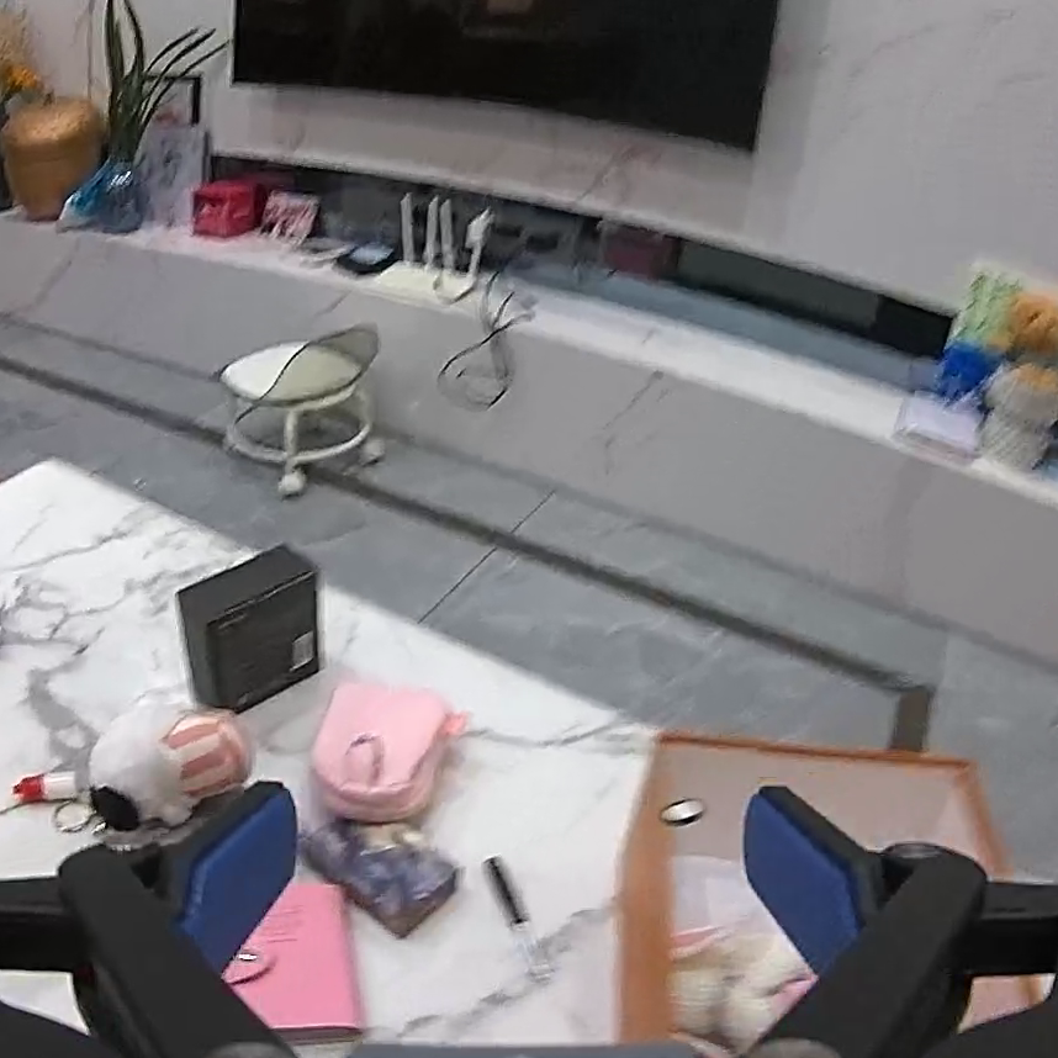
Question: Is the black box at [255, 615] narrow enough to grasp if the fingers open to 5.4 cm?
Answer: No.

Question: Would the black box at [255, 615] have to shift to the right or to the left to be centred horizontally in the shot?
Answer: Right.

